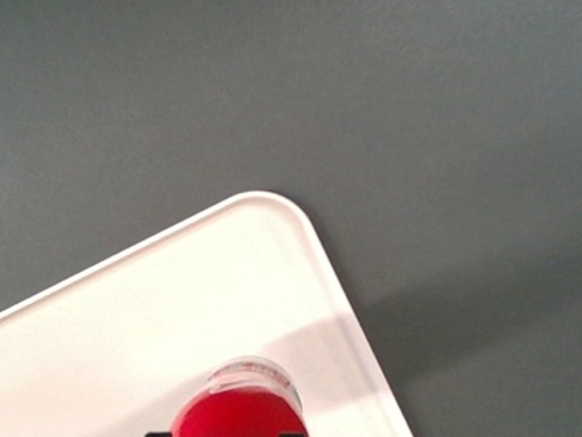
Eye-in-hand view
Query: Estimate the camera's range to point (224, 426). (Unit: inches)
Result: The distance from the camera to point (224, 426) is 6.5 inches.
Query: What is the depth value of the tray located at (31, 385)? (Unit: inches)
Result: The range from the camera to the tray located at (31, 385) is 13.3 inches.
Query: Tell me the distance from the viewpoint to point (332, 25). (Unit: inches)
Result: The depth of point (332, 25) is 13.4 inches.
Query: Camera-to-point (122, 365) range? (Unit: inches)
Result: Point (122, 365) sits 13.4 inches from the camera.
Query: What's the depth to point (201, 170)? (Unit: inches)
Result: In this image, the depth of point (201, 170) is roughly 13.4 inches.
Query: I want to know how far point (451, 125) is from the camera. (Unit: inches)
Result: Point (451, 125) is at a depth of 13.7 inches.
